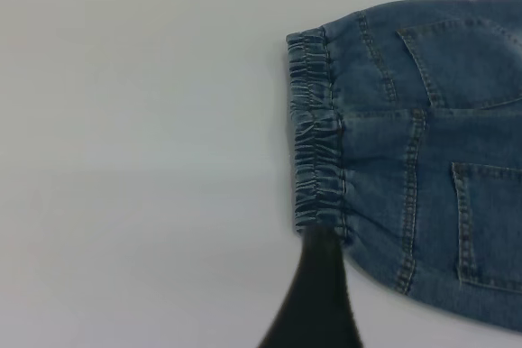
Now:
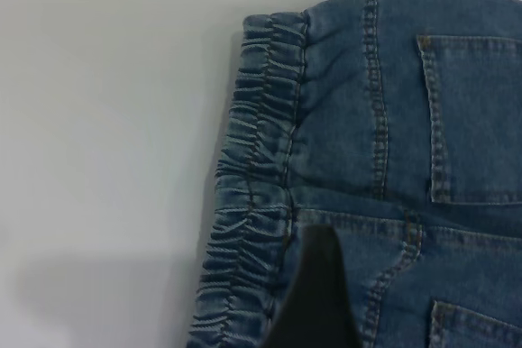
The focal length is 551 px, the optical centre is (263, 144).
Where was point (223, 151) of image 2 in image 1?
[291, 102]
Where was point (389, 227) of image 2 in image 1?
[402, 114]
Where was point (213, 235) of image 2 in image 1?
[296, 138]
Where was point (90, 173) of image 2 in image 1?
[217, 133]
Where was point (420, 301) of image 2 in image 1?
[441, 163]
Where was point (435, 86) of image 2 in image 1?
[416, 51]
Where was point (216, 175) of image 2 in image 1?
[290, 113]
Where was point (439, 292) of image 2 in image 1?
[453, 156]
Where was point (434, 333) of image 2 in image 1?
[457, 178]
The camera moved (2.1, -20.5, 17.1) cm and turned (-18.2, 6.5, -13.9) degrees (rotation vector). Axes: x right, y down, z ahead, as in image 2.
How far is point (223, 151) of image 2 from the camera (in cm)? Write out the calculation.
Same point in image 1: (291, 102)
Lens distortion: small
With the camera's turn undone = (291, 102) rotated by (18.2, -6.5, 13.9) degrees = (261, -82)
Shift in y = -82 − 151 = -233 px
Pixels from centre = -82 − 144 = -226 px
Depth = (focal length × move down − pixels from centre × move ahead) / shift = (551 × (-20.5) − (-226) × 17.1) / (-233) = (-11295.5 − (-3864.6)) / (-233) = -7430.9 / (-233) = 31.9 cm
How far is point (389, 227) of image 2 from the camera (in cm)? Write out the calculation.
Same point in image 1: (402, 114)
Lens distortion: small
With the camera's turn undone = (402, 114) rotated by (18.2, -6.5, 13.9) degrees = (369, -37)
Shift in y = -37 − 227 = -264 px
Pixels from centre = -37 − 144 = -181 px
Depth = (focal length × move down − pixels from centre × move ahead) / shift = (551 × (-20.5) − (-181) × 17.1) / (-264) = (-11295.5 − (-3095.1)) / (-264) = -8200.4 / (-264) = 31.1 cm
